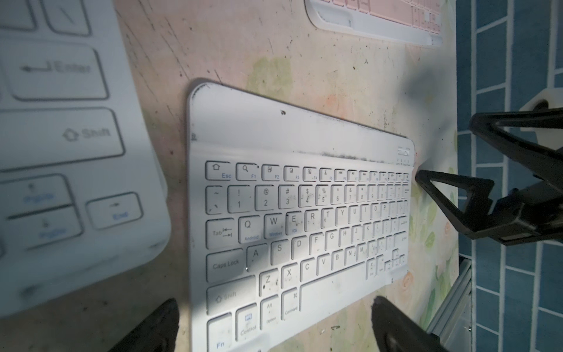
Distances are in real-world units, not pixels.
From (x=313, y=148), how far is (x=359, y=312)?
0.16 meters

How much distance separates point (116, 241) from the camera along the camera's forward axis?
0.07m

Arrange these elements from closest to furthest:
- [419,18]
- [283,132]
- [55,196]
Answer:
[55,196], [283,132], [419,18]

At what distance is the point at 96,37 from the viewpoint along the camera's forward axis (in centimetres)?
6.7

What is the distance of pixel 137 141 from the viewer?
7.3 cm

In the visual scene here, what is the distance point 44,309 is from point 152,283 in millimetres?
34

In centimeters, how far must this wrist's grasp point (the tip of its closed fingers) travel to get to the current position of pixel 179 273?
4.9

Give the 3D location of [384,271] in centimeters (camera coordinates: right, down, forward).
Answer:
(11.6, 8.5, 21.0)

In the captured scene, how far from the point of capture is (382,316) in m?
0.08

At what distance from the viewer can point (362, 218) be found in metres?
0.18

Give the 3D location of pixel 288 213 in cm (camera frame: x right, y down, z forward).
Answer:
(0.9, 1.7, 13.2)

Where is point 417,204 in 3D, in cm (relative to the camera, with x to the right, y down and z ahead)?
(18.5, 2.1, 25.5)

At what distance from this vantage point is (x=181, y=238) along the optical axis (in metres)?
0.10

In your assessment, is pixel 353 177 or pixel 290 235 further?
pixel 353 177

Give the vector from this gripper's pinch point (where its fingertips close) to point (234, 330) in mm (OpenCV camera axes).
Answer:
(-25, 29, 21)

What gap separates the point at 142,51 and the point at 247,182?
0.240 ft

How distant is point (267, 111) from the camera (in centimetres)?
12.1

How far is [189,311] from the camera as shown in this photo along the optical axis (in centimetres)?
10.2

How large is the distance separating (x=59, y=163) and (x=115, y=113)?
0.87 inches

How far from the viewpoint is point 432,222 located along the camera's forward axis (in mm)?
289

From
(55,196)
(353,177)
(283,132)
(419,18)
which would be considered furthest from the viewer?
(419,18)

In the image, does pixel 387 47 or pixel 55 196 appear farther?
pixel 387 47

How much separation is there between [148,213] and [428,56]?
1.101 feet

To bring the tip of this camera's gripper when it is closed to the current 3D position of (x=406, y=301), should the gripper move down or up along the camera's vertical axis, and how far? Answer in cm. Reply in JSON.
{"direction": "down", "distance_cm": 8.7}

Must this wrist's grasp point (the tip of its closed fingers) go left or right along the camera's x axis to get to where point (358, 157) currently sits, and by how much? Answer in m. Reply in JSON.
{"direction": "right", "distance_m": 0.072}

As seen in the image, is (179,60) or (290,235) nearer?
(179,60)

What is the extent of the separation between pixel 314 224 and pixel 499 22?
45.9cm
